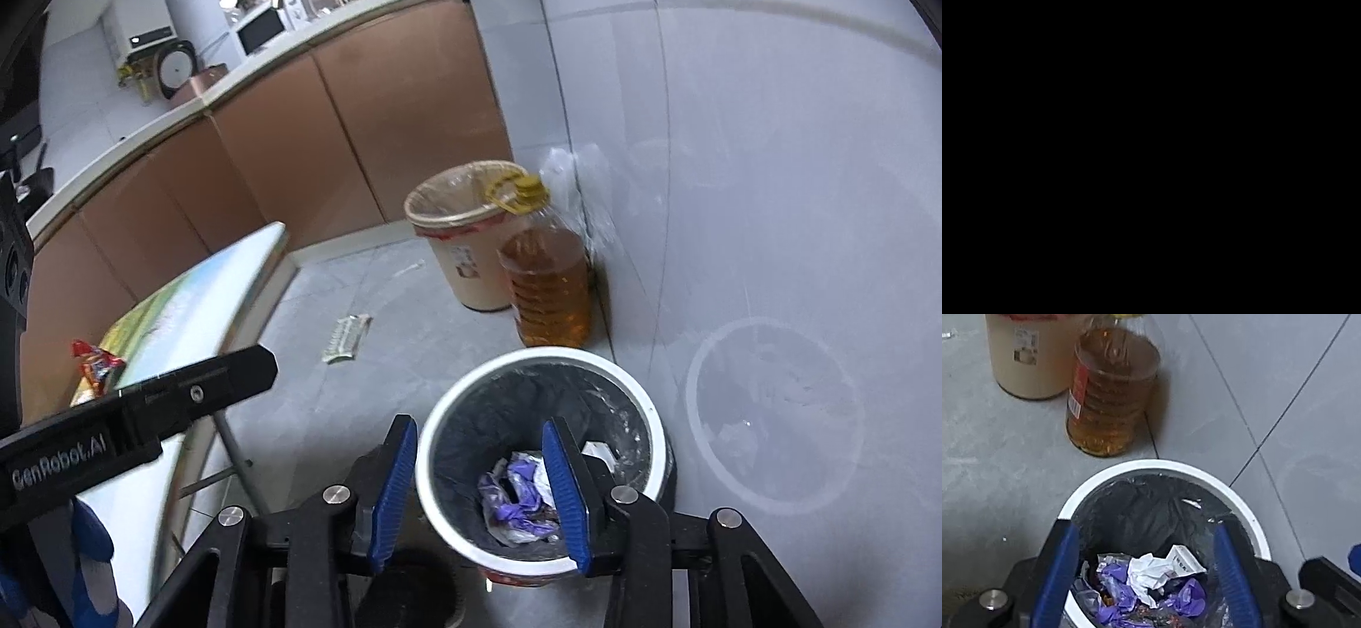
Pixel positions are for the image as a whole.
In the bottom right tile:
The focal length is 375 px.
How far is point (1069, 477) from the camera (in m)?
0.71
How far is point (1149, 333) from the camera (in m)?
0.82
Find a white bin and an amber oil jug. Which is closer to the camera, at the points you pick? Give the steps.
White bin: at (1250, 516), depth ≈ 43.3 cm
Amber oil jug: at (1113, 392), depth ≈ 63.3 cm
Compare the depths: 43.3 < 63.3
Closer: white bin
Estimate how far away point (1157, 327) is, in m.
0.78
